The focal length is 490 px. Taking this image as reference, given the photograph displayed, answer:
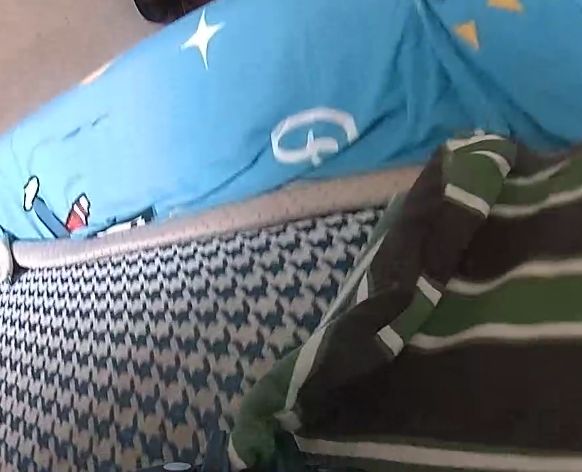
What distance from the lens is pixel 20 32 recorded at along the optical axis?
3.974ft

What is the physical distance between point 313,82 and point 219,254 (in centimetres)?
14.5

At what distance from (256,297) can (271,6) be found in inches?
8.74

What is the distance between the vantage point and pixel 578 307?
0.159 meters

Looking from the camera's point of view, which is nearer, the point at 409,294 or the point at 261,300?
the point at 409,294

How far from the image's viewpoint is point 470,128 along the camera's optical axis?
0.296 m

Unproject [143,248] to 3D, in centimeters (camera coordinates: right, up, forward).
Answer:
(-13.7, -0.9, 44.7)

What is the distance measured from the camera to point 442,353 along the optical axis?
175mm

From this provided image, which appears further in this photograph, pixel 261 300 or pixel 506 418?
pixel 261 300

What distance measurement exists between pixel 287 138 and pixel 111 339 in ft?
0.653

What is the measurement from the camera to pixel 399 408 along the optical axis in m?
0.165

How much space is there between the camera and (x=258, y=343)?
0.839 ft

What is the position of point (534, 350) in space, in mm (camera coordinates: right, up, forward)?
(87, -37, 157)

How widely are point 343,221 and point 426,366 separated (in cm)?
16.6

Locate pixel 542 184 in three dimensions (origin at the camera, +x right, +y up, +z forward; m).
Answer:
(0.120, 0.029, 0.215)

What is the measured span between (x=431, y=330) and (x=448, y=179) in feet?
0.220

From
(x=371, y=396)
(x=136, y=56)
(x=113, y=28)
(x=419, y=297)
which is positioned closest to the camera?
(x=371, y=396)

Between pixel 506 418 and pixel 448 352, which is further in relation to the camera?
pixel 448 352

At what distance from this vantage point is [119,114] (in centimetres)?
46.8

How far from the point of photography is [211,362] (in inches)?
10.21

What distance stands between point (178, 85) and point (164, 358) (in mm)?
250

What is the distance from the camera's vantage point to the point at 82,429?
260 mm

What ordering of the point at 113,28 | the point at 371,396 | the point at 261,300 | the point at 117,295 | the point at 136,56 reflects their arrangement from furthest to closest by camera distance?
the point at 113,28, the point at 136,56, the point at 117,295, the point at 261,300, the point at 371,396
